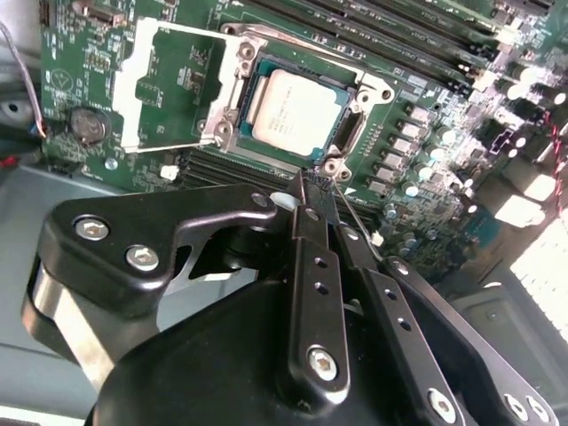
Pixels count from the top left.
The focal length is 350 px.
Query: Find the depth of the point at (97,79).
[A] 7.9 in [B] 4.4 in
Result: A
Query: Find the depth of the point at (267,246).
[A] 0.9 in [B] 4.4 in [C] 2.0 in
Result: B
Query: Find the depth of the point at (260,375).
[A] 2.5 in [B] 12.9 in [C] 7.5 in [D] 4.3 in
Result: A
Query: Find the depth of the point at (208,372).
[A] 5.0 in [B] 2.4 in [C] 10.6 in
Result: B
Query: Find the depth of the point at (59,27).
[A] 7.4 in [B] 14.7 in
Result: A
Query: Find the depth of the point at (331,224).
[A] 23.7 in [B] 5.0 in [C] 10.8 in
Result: B
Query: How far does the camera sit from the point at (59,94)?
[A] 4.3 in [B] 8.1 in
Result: B
